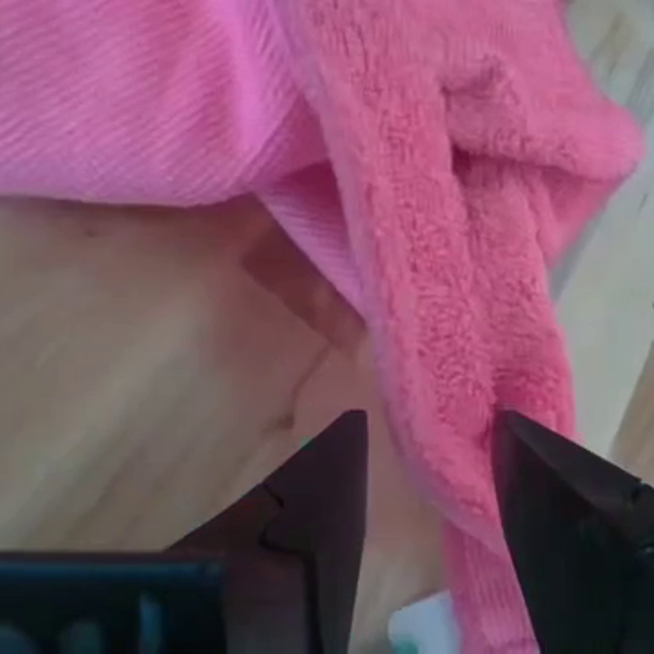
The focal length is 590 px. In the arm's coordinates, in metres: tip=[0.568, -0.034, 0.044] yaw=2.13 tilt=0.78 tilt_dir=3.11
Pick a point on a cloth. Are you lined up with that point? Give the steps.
Cloth: at (473, 364)
Where the gripper would land if lowered straight down: (401, 435)
Gap right in the image ≈ 0.020 m
Gap up in the image ≈ 0.017 m
Image right, in the arm's axes = (cos(yaw), sin(yaw)) = (cos(2.13), sin(2.13)) = (-0.531, 0.848)
Image up, in the arm's axes = (-sin(yaw), cos(yaw)) = (-0.848, -0.531)
Move = gap right × image right + gap up × image up = 0.020 × (-0.531, 0.848) + 0.017 × (-0.848, -0.531) = (-0.025, 0.008) m
New position = tip + move = (0.568, -0.034) + (-0.025, 0.008) = (0.543, -0.026) m
Distance to move = √((-0.025)² + 0.008²) = 0.026 m
Lined up (within 0.02 m)? 0.026 ≥ 0.02, so no
